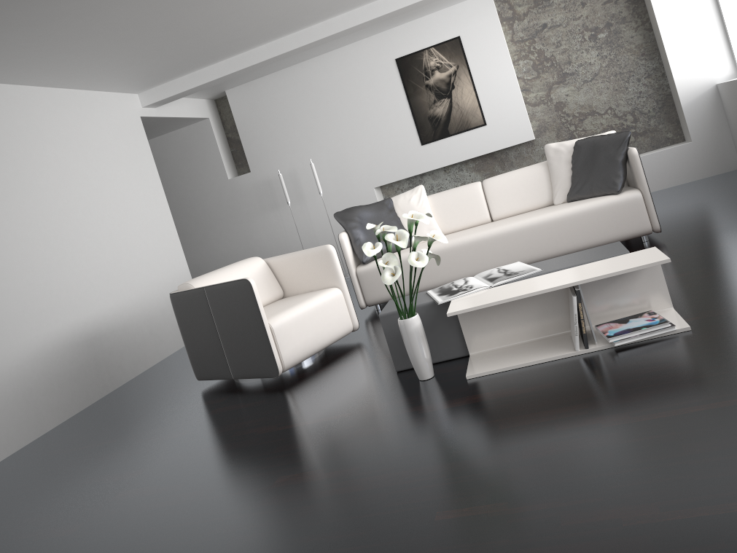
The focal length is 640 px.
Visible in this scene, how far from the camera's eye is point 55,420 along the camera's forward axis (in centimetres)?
459

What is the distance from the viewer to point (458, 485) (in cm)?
211

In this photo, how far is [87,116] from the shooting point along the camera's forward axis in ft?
18.1

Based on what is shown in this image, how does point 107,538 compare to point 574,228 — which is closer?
point 107,538

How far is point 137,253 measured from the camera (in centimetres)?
579

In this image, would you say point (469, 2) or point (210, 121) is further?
point (210, 121)

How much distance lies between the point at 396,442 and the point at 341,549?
644mm

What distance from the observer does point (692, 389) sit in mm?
2232

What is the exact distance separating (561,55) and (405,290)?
3.57 meters

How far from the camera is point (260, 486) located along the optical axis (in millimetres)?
2571

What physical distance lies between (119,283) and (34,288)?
2.93 feet

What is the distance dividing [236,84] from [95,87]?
1985mm

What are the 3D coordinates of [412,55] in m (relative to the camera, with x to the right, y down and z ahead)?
(0.48, -2.42, 6.81)

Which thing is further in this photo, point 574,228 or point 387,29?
point 387,29

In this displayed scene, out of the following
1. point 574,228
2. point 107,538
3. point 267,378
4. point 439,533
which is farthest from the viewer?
point 574,228

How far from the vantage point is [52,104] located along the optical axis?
203 inches

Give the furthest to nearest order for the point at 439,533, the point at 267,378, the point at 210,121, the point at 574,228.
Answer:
the point at 210,121 > the point at 574,228 > the point at 267,378 > the point at 439,533

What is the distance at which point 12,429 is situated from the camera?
4.26 metres

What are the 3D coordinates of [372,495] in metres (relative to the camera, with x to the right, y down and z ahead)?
(0.01, 0.72, 2.22)

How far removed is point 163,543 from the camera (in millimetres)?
2361

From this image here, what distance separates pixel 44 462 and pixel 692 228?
4.38m

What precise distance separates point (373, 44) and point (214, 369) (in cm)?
427

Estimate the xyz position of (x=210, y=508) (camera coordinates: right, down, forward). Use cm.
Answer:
(-59, 86, 252)
